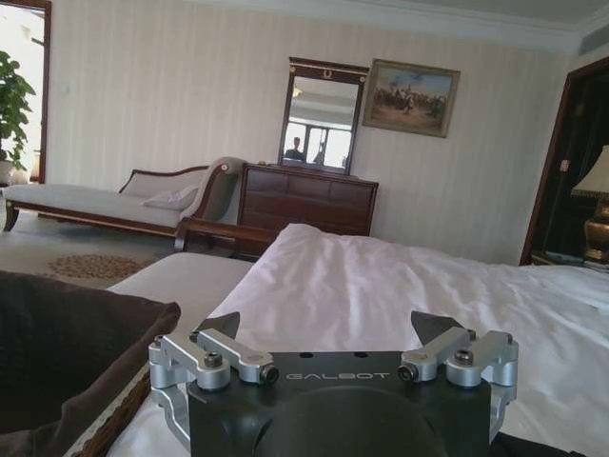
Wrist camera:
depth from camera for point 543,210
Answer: 341 cm
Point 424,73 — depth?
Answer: 343 cm
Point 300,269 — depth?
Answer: 102 cm
